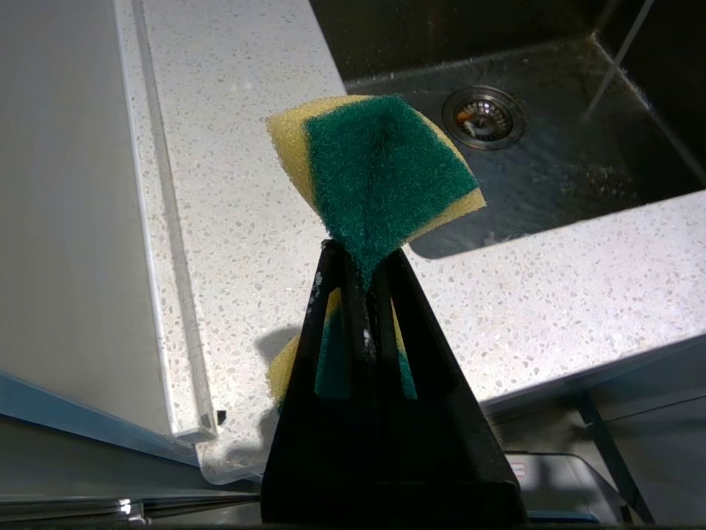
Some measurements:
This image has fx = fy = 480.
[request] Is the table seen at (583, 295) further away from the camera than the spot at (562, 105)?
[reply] nope
